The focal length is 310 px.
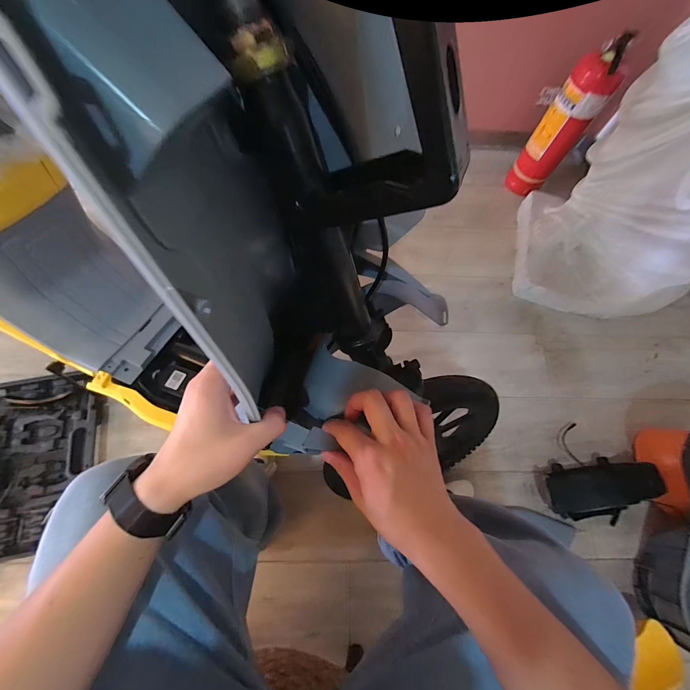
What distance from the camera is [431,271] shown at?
40.73 inches

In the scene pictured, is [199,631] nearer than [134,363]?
Yes

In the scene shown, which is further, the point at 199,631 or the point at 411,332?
the point at 411,332

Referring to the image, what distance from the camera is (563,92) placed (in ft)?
2.847

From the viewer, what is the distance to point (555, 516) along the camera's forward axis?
80.7 cm

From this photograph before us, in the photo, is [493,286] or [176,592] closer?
[176,592]

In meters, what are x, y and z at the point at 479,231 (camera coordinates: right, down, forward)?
(0.466, -0.392, 1.084)

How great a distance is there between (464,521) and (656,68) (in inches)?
37.80

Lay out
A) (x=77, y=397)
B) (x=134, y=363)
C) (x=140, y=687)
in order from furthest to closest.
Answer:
(x=77, y=397) → (x=134, y=363) → (x=140, y=687)

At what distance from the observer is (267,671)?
472 millimetres

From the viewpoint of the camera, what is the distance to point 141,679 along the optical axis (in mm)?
290

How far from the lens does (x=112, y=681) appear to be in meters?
0.277

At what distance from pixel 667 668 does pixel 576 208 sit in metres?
1.115

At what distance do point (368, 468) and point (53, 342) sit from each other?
0.654 metres

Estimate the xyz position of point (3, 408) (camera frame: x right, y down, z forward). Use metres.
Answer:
(-0.875, 0.164, 0.802)

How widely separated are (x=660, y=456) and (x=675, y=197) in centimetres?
61.3

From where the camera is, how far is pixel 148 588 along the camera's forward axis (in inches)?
11.28

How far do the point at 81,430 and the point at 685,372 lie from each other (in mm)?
1684

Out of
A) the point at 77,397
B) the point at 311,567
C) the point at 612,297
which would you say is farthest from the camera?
the point at 612,297

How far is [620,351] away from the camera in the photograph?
97.8 cm

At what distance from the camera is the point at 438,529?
0.246 meters

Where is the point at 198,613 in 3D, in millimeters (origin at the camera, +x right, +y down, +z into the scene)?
(-146, 268, 312)

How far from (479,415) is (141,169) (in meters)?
0.674
